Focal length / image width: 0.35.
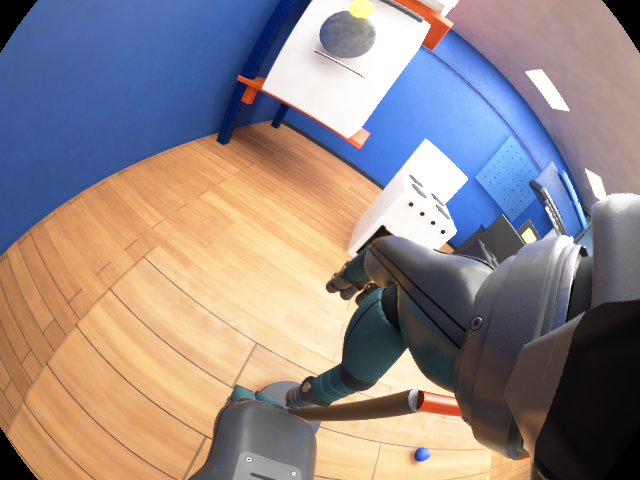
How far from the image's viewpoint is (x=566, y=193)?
6.878ft

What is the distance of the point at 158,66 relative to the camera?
98.5 cm

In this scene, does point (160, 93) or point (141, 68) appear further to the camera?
point (160, 93)

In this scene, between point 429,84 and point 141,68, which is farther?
point 429,84

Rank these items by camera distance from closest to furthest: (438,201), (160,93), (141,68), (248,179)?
1. (141,68)
2. (160,93)
3. (438,201)
4. (248,179)

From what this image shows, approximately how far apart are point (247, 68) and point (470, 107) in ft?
11.043

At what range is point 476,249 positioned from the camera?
2091mm

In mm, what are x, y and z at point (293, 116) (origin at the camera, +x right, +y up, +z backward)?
(-484, 2253, -3629)

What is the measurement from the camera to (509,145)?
262.6 centimetres

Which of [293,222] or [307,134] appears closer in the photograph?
[293,222]

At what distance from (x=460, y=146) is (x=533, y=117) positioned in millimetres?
1702

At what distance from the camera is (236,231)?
1.619 metres

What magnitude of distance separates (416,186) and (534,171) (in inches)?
132.55

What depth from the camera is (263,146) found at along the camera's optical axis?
274.9cm

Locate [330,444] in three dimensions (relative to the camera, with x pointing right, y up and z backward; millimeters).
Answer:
(19, -377, -289)

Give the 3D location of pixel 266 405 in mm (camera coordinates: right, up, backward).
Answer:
(-33, -102, -108)

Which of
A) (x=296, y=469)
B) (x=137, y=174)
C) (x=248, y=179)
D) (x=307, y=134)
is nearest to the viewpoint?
(x=296, y=469)

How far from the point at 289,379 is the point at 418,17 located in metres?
2.101

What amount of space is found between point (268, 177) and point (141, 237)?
1.482 meters

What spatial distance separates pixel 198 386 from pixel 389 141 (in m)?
3.946

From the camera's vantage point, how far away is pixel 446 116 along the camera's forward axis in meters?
2.868

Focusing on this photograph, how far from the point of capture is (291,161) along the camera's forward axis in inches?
111.84

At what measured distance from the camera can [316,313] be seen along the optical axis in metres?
1.511
